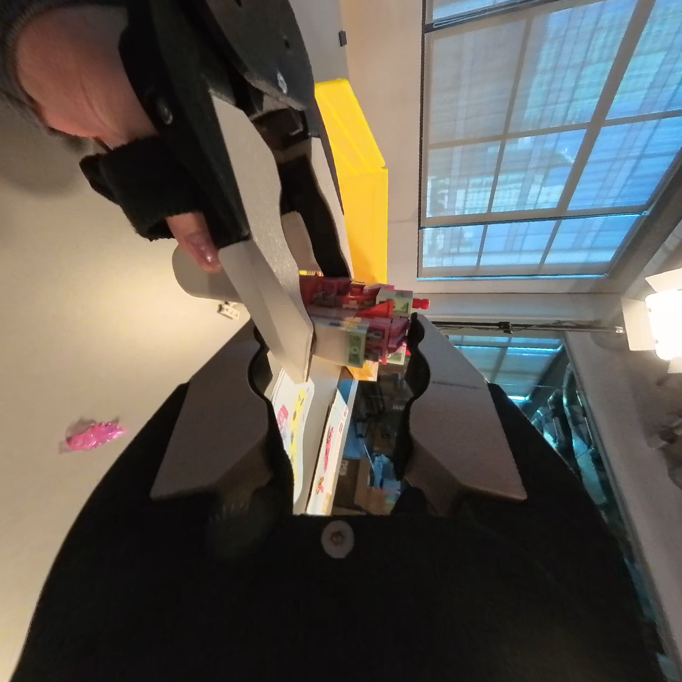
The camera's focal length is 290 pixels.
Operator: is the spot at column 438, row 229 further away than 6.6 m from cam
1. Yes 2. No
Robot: 2
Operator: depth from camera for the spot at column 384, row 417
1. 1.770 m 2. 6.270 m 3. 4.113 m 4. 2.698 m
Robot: 3
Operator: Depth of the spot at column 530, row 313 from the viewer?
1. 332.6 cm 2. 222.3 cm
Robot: 1
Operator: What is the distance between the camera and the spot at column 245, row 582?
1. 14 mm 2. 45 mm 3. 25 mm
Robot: 2
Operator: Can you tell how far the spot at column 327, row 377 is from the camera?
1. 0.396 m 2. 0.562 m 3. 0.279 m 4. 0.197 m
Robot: 2
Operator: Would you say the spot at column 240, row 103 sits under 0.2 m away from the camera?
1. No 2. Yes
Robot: 2
